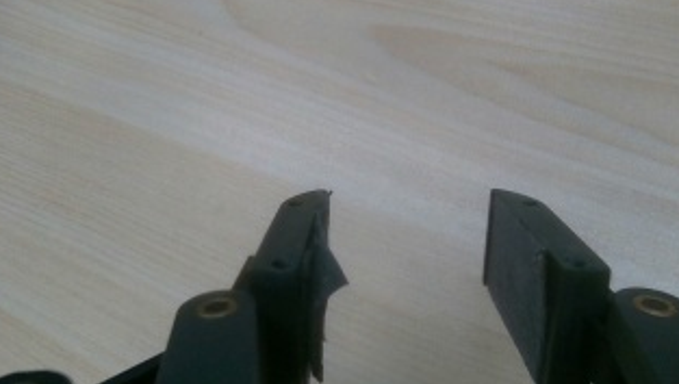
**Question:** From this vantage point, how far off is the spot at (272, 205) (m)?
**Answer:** 0.161 metres.

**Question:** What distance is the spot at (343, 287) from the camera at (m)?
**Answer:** 0.146 metres.

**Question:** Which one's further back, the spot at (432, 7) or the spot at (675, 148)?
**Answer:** The spot at (432, 7).

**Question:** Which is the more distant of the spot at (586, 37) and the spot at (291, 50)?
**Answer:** The spot at (291, 50).

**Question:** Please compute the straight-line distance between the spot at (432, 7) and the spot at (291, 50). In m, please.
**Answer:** 0.054 metres.

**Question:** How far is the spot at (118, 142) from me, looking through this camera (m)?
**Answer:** 0.186 metres.

